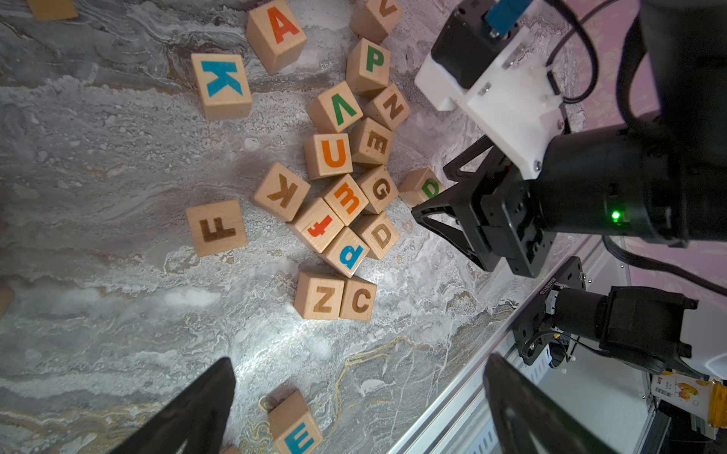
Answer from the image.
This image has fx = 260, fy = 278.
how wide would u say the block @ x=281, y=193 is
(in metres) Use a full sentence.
A grasp on the block @ x=281, y=193 requires a jaw opening of about 0.03 m.
